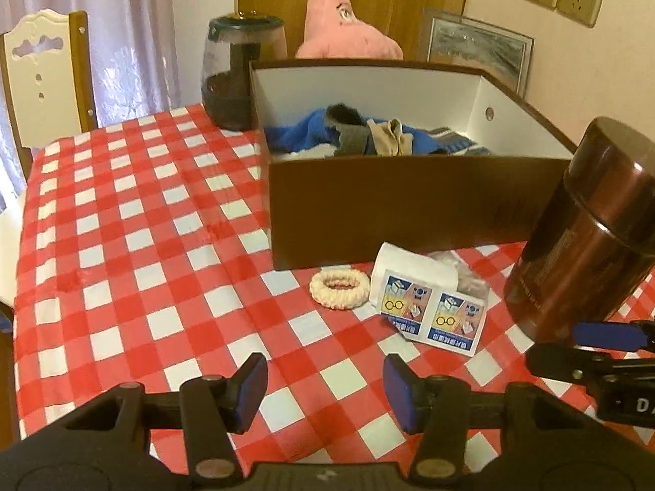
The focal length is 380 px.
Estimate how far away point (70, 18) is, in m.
0.545
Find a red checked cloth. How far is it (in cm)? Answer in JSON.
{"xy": [147, 276], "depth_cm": 32.3}
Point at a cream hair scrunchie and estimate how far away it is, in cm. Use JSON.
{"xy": [326, 283], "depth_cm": 32.9}
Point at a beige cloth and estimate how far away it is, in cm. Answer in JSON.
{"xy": [390, 140], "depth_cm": 43.7}
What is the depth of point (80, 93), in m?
0.677
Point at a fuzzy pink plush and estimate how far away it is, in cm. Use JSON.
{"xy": [335, 33], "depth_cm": 47.9}
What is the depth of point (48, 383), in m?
0.235
